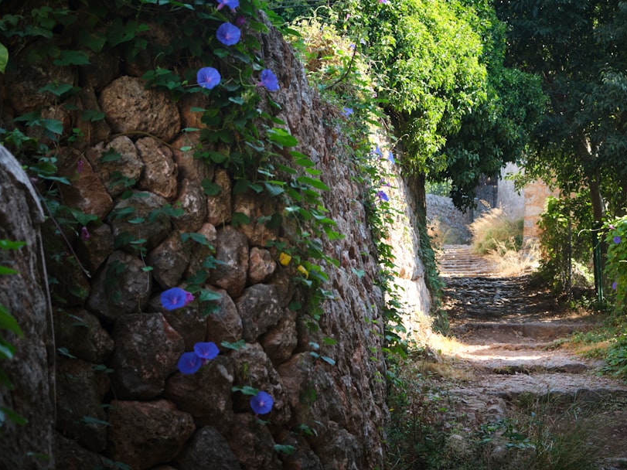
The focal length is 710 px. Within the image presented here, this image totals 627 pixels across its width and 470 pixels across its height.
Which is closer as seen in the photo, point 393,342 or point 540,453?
point 540,453

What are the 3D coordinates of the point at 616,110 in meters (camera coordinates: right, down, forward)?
(4.55, -1.88, 10.40)

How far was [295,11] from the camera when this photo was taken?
319 inches

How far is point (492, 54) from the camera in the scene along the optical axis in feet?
32.6

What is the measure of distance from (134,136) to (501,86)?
849cm

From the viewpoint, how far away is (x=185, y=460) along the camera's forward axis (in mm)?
2121

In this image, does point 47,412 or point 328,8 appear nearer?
point 47,412

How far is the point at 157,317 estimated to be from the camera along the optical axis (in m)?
2.13

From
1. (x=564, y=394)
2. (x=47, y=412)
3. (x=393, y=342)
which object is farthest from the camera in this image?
(x=564, y=394)

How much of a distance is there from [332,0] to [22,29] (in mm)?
5261

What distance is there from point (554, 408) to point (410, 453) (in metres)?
1.76

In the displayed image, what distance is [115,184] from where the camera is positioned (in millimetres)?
2208

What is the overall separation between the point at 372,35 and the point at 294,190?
5.51 m

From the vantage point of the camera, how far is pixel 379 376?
3.49 metres

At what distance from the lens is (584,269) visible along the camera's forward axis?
12138 millimetres

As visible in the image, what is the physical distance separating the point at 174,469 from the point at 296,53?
203cm

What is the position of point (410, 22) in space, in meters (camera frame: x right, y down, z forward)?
(1.07, -2.35, 7.76)

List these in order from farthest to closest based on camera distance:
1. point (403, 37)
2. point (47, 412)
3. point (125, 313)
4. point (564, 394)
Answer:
point (403, 37) → point (564, 394) → point (125, 313) → point (47, 412)

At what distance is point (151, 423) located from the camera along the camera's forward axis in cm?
207

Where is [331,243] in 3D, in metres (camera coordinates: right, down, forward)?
(0.08, 0.04, 3.17)

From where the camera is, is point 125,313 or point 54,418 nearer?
point 54,418

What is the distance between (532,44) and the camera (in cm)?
1160

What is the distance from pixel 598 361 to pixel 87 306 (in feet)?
19.2
